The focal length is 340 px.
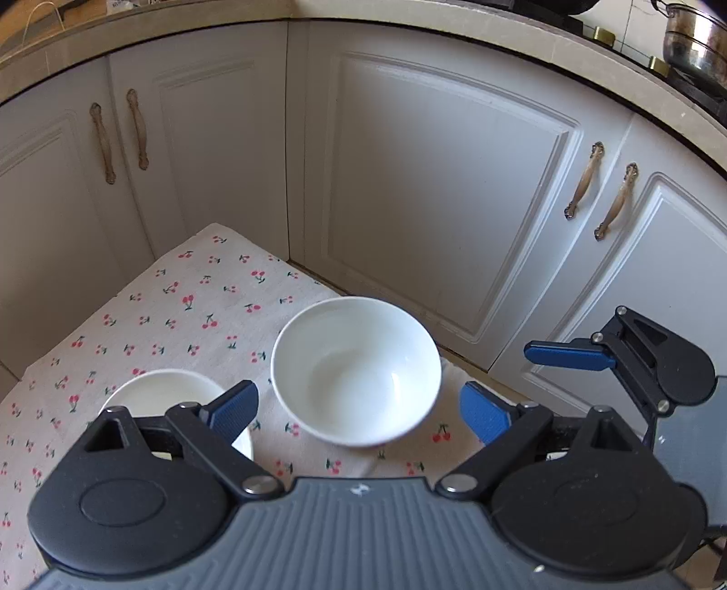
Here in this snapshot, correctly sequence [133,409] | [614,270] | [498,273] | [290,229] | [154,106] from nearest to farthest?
[133,409], [154,106], [614,270], [498,273], [290,229]

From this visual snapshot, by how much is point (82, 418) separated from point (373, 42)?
0.651 meters

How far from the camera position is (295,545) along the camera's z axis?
0.041 metres

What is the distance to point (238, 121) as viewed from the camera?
564 millimetres

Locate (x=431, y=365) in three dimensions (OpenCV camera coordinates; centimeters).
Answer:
(4.6, 3.9, 21.5)

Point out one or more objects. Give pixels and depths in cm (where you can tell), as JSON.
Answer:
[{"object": "steel pot", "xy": [695, 41]}, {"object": "cherry-print tablecloth", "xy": [181, 309], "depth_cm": 28.7}, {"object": "corner bowl", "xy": [357, 370], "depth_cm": 26.6}]

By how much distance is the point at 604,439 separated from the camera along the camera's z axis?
0.072m

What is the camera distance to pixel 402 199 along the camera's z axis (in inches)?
25.40

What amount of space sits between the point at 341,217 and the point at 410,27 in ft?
1.515

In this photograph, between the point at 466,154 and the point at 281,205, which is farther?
the point at 281,205

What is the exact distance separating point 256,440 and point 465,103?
0.531 meters

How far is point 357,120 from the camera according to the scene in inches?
22.92

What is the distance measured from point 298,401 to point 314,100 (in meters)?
0.617

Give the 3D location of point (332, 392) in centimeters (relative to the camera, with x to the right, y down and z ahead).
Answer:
(-2.1, 6.6, 25.2)

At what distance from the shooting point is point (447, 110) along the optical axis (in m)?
0.474

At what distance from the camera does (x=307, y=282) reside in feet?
1.063

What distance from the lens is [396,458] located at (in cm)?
22.1

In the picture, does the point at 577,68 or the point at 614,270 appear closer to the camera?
the point at 577,68
